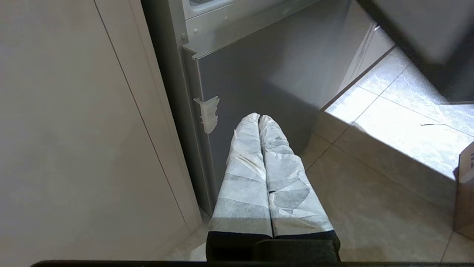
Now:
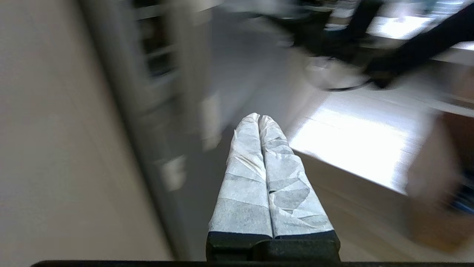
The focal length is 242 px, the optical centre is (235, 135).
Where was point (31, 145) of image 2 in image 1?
[65, 40]
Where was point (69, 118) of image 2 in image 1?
[106, 16]
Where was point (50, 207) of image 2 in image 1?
[85, 115]
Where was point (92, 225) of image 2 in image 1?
[126, 145]
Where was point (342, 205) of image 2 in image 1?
[385, 181]
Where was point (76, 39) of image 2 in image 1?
out of view
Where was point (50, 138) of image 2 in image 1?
[85, 35]
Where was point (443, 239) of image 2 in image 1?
out of view
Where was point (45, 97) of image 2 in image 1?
out of view
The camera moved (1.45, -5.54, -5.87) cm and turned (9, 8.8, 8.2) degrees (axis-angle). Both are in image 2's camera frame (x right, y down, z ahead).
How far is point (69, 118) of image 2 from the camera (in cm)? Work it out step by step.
Match in image 1: (106, 16)
Lens distortion: small
Corrected for the turn = (106, 16) rotated by (-9, -8.8, -8.2) degrees = (49, 73)
Disparity in y = 73 - 118 = -45 px
Pixels from centre = 73 - 135 = -62 px
Depth = (focal length * move down - pixels from centre * move ahead) / disparity = (242 * (-5.54) - (-62) * (-5.87)) / (-45) = (-1340.68 - 363.94) / (-45) = -1704.62 / (-45) = 37.9 cm
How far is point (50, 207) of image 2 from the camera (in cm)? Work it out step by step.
Match in image 1: (85, 115)
Lens distortion: small
Corrected for the turn = (85, 115) rotated by (-9, -8.8, -8.2) degrees = (28, 180)
Disparity in y = 180 - 207 = -27 px
Pixels from centre = 180 - 135 = 45 px
Depth = (focal length * move down - pixels from centre * move ahead) / disparity = (242 * (-5.54) - 45 * (-5.87)) / (-27) = (-1340.68 - (-264.15)) / (-27) = -1076.53 / (-27) = 39.9 cm
